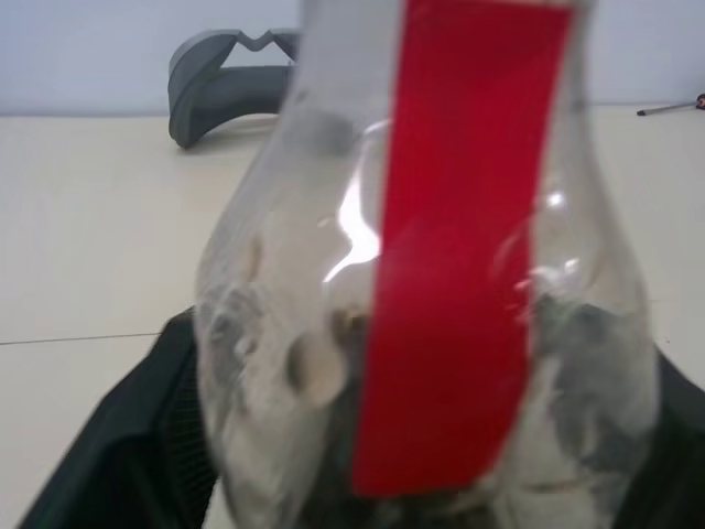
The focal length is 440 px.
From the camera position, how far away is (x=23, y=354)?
19.9cm

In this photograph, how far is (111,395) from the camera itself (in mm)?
64

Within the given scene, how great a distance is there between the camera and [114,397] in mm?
63

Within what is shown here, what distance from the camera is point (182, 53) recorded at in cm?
37.4

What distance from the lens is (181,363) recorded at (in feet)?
0.222

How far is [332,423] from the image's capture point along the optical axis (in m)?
0.060

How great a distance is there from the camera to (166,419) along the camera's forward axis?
0.205 ft

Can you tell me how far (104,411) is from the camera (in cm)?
6.2
